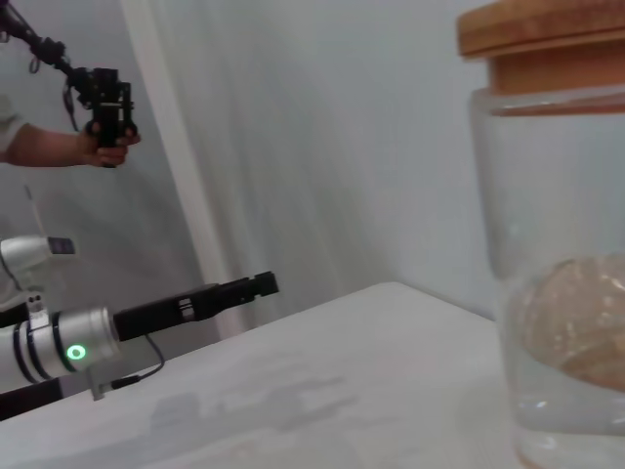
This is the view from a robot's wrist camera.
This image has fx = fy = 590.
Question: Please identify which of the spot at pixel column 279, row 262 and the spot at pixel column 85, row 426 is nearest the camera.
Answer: The spot at pixel column 85, row 426

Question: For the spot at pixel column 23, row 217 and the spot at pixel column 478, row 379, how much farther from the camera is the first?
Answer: 108.7 centimeters

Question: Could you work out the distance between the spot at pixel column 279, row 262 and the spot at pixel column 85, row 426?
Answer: 70.7 centimeters

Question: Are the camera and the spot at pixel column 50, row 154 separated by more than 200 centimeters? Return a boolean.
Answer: False

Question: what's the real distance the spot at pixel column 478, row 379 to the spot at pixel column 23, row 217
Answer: 149.5 centimeters

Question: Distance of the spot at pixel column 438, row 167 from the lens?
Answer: 75.4 centimeters

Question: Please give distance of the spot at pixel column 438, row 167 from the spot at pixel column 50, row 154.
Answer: 76.9 centimeters

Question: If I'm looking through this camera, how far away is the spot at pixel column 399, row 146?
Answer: 81.7 centimeters

